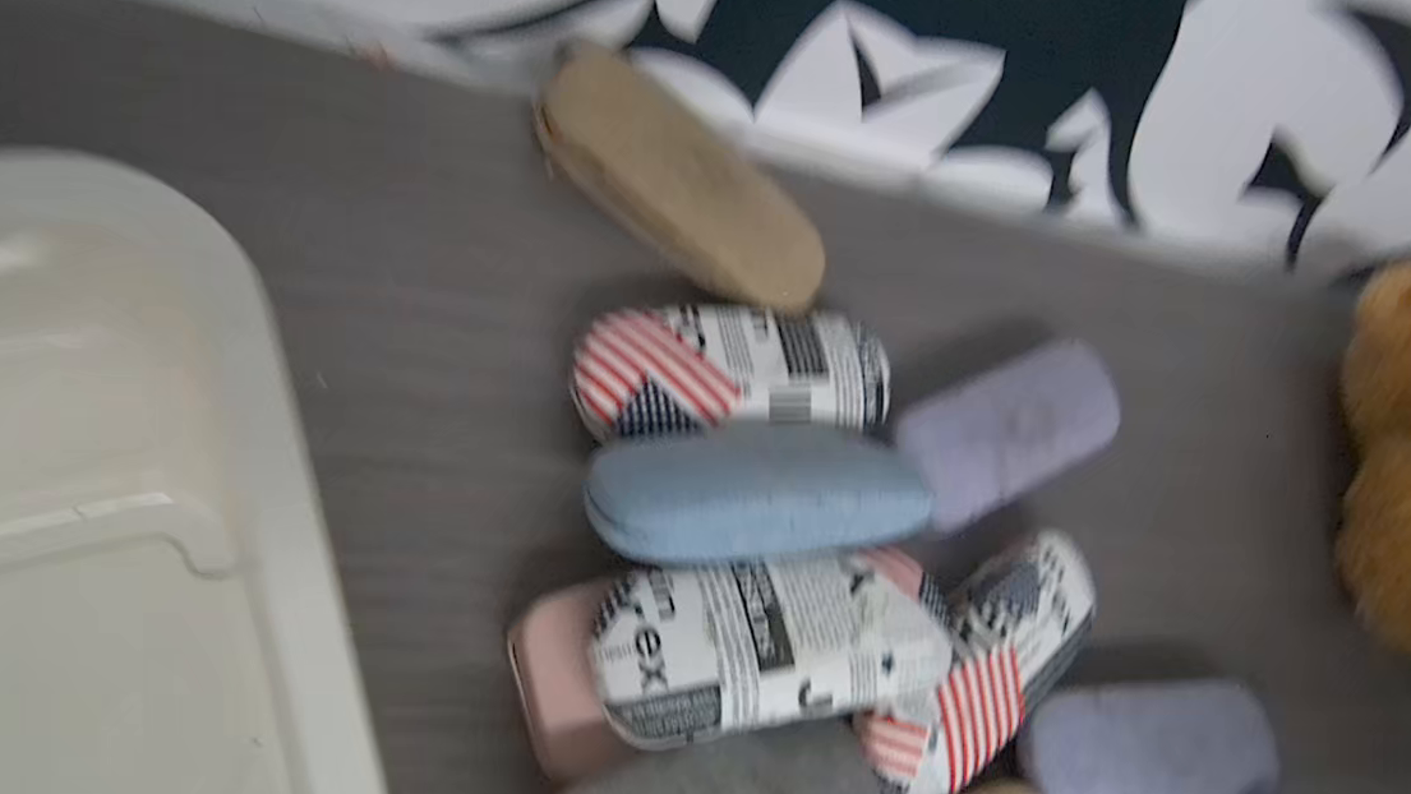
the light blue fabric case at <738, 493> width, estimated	5.2 centimetres
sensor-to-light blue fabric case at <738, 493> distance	33.3 centimetres
